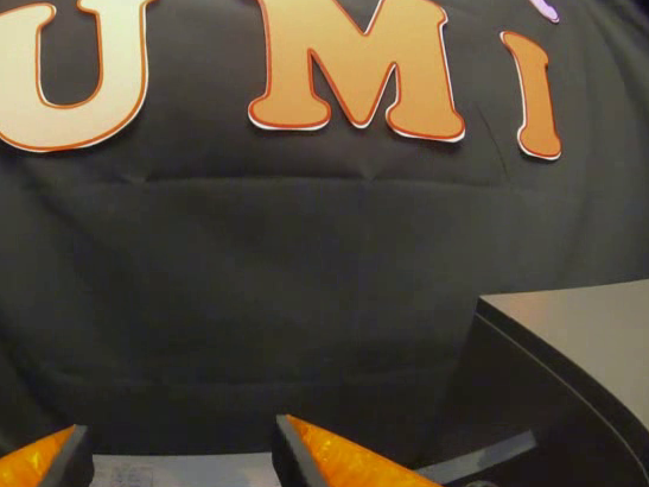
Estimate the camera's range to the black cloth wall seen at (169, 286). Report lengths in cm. 58.6
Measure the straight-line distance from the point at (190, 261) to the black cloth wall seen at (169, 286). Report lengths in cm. 6.1
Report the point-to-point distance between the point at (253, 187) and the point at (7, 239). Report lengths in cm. 43.6
